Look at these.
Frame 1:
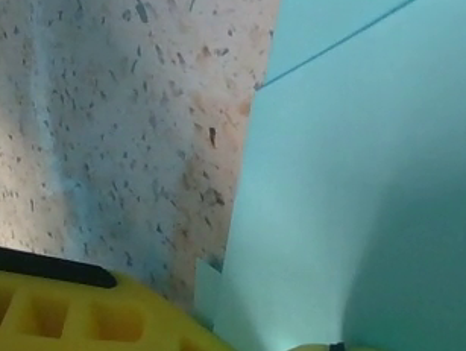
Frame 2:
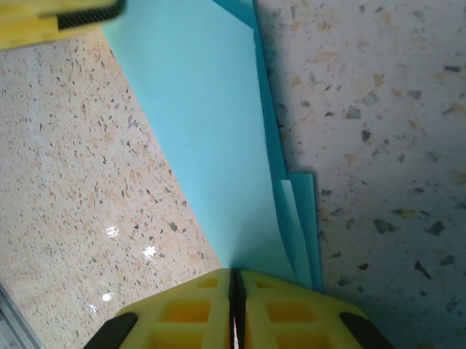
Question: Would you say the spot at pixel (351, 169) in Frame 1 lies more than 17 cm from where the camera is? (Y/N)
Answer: N

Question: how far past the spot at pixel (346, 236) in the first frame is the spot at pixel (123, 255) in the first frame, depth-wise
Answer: The spot at pixel (123, 255) in the first frame is farther by 6.5 cm.

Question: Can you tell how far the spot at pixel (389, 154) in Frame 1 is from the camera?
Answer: 7.6 cm.

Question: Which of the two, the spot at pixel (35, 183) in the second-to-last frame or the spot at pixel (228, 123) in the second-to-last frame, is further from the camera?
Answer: It would be the spot at pixel (35, 183) in the second-to-last frame.

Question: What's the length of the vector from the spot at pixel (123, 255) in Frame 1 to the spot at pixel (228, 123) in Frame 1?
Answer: roughly 6.0 cm

